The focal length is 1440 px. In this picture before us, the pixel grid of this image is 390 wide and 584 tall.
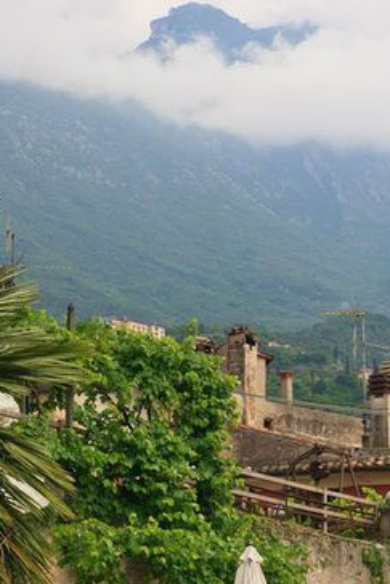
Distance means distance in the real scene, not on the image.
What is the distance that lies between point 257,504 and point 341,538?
168 centimetres

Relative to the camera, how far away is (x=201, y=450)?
19.3m

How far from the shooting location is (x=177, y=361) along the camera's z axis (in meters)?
19.5

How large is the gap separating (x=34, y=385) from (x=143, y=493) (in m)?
6.74

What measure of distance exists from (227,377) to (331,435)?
26.9 metres

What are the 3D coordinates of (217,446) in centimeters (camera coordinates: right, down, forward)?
(30, 209, 1943)

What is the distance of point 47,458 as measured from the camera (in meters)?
11.3

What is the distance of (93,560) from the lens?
1698cm

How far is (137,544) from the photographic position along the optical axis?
17.5 meters

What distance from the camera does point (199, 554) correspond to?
18041 mm

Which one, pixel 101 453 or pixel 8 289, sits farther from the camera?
pixel 101 453

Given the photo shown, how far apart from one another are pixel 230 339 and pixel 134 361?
25.4 metres

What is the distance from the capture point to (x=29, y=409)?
61.9 feet

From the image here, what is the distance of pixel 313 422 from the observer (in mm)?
45809

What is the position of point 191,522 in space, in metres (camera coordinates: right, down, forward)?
(-0.05, 2.97, 18.51)

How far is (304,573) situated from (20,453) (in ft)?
32.3

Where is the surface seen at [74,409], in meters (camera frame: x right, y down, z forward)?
(-1.54, 1.51, 18.53)

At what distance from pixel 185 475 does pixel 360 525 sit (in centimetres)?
587

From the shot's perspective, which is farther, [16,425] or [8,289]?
[16,425]

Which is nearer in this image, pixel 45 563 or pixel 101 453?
pixel 45 563

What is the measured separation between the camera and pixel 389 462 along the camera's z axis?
110 feet
